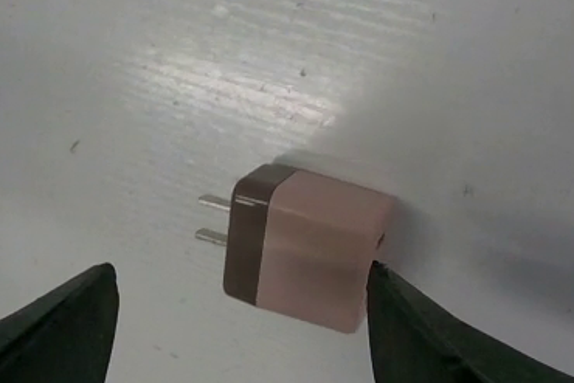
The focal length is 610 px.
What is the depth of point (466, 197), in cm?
17.7
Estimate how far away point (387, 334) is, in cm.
12.3
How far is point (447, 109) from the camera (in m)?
0.171
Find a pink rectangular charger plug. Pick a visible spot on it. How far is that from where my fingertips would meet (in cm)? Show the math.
Where the fingertips would meet: at (238, 281), depth: about 14.9 cm
Pink rectangular charger plug: at (304, 236), depth: about 17.4 cm
Ahead = object depth - fingertip depth = 17.4 - 14.9 = 2.5 cm
Right of the fingertips: about 1.8 cm
Down from the fingertips: about -1.0 cm
Distance = sqrt(ahead^2 + right^2 + down^2) = sqrt(2.5^2 + 1.8^2 + (-1.0)^2) = 3.2 cm
